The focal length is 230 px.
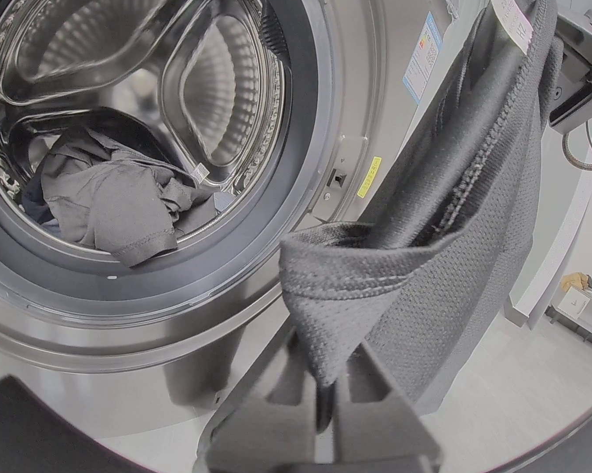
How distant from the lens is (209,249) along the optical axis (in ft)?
0.78

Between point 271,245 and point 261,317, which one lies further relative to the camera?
point 261,317

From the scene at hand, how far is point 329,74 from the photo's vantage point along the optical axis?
15.7cm

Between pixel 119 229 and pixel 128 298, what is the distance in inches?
2.62

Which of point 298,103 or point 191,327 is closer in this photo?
point 298,103

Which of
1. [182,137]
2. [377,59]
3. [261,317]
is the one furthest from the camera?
[182,137]

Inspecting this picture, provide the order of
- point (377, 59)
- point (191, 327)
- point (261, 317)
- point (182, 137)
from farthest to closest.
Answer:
1. point (182, 137)
2. point (261, 317)
3. point (191, 327)
4. point (377, 59)

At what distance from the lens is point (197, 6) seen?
9.73 inches

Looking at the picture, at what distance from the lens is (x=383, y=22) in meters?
0.15

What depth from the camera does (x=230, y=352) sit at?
285 millimetres

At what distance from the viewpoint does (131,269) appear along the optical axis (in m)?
0.20

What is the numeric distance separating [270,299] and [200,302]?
0.09 meters

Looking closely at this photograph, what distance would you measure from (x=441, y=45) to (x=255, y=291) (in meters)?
0.41

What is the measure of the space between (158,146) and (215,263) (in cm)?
28.0

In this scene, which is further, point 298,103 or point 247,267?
point 247,267

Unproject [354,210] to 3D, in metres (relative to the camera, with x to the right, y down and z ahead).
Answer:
(0.074, -0.032, 0.282)

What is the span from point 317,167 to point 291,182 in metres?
0.03

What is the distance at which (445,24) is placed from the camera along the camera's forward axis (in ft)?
0.61

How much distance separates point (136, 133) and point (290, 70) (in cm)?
29.1

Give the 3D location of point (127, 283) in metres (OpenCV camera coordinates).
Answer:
(-0.152, 0.047, 0.184)

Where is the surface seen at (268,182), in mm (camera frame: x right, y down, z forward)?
(-30, -58, 241)

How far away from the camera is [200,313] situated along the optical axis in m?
0.22

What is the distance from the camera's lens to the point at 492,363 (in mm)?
723
